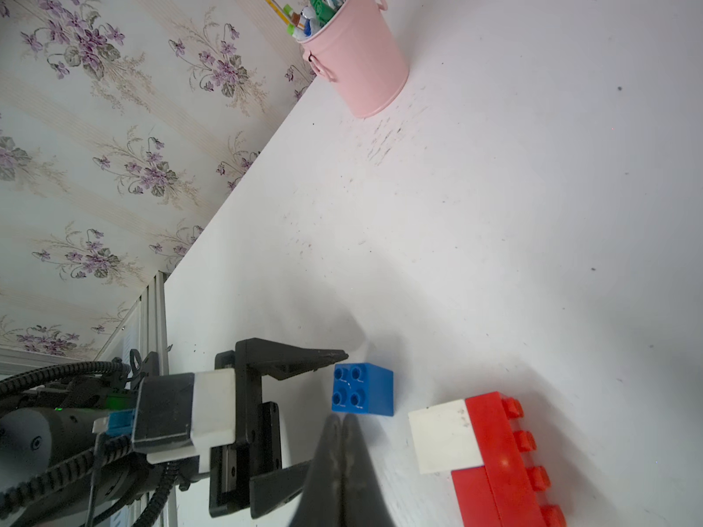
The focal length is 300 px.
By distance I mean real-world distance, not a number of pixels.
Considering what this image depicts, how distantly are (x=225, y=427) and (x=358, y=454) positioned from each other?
13.5 cm

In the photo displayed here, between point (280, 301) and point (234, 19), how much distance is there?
0.487 metres

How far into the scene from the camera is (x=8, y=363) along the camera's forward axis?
54.6 centimetres

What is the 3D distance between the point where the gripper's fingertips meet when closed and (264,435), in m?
0.142

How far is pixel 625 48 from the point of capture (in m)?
0.235

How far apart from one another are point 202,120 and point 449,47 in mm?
450

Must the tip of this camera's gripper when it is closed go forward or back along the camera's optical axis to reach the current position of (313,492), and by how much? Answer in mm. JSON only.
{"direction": "back", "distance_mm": 31}

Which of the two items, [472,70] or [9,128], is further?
[9,128]

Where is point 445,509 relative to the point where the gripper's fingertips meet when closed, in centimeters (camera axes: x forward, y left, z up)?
(9.4, -6.3, -9.4)

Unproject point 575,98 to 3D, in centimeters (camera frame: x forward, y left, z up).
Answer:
(24.3, -17.5, 12.2)

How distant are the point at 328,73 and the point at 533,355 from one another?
0.350 meters

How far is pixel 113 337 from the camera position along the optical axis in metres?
0.646

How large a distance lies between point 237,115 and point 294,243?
358 mm

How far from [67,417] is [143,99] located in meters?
0.519

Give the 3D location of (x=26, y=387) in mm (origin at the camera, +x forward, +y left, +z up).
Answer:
(167, 196, -69)

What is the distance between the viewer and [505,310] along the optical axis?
0.697 feet

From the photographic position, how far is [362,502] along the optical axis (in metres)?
0.062

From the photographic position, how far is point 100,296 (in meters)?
0.612

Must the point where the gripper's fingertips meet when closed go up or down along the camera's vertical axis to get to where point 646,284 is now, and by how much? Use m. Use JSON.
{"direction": "up", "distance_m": 0.039}

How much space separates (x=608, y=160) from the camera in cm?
21.2

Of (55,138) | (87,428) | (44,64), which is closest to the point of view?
(87,428)

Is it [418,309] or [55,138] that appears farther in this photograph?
[55,138]

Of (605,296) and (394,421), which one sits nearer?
(605,296)

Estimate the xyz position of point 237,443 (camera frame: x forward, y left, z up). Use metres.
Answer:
(0.181, 0.072, -0.105)

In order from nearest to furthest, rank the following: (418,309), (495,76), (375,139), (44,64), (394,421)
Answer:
1. (394,421)
2. (418,309)
3. (495,76)
4. (375,139)
5. (44,64)

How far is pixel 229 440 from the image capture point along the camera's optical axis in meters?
0.176

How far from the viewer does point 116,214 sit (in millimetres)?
553
